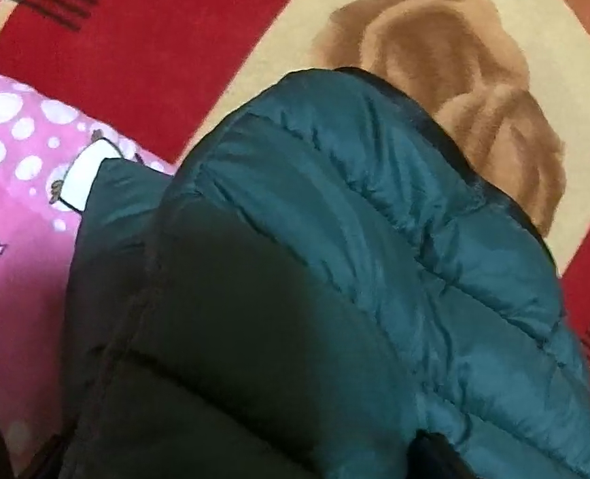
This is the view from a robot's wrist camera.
Distance of the teal quilted puffer jacket at (x=357, y=272) from camera < 8 inches? yep
What distance separates the spot at (x=138, y=323) from the camera in inches? 2.7
I wonder if the spot at (x=209, y=94) is further away from the camera than the spot at (x=459, y=346). yep
